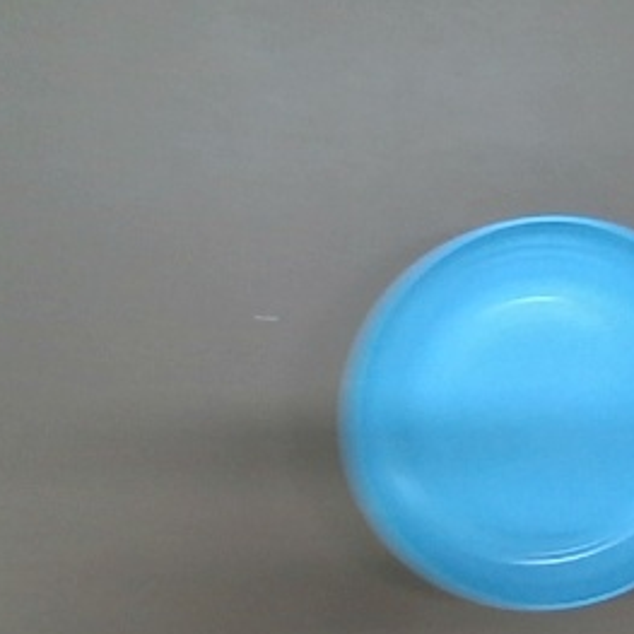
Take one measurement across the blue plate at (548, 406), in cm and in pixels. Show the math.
Real size ~ 19.6 cm
Edges: (546, 218), (546, 608)
Size in pixels = 608 - 218 = 390 px
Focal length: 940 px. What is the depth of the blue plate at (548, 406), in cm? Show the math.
Distance = focal length * real size / size in pixels = 940 * 19.6 / 390 = 47.2 cm
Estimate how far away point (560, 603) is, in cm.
47.6
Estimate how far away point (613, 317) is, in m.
0.468
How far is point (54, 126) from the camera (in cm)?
45.5
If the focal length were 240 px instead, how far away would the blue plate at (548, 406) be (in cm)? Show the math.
Distance = focal length * real size / size in pixels = 240 * 19.6 / 390 = 12.1 cm
